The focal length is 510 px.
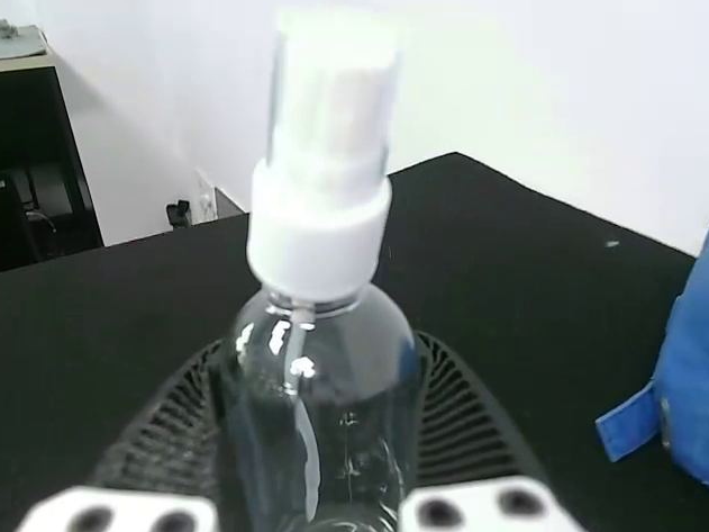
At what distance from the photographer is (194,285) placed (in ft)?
0.912

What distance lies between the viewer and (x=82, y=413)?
21.1 cm

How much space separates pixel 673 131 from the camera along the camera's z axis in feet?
1.130

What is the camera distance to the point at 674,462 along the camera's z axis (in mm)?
196

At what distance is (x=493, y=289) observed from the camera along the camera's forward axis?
285 mm

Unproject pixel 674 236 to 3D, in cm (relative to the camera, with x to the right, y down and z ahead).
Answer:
(22.1, -2.0, 35.8)

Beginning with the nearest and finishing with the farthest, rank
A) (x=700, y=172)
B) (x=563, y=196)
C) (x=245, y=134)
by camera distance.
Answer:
(x=700, y=172), (x=563, y=196), (x=245, y=134)

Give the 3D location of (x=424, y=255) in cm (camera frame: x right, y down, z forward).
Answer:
(4.3, -0.6, 31.1)

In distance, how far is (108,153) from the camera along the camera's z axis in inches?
44.24

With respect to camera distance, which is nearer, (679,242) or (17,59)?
(679,242)

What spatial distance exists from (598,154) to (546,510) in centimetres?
36.8

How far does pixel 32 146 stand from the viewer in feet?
3.595

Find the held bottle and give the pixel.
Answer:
(325, 366)

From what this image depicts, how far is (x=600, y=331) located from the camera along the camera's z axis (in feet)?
0.855

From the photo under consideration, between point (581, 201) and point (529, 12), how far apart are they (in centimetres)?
15.4

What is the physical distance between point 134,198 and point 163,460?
4.035ft

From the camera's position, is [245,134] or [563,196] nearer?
[563,196]

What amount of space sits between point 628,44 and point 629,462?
28.6 cm
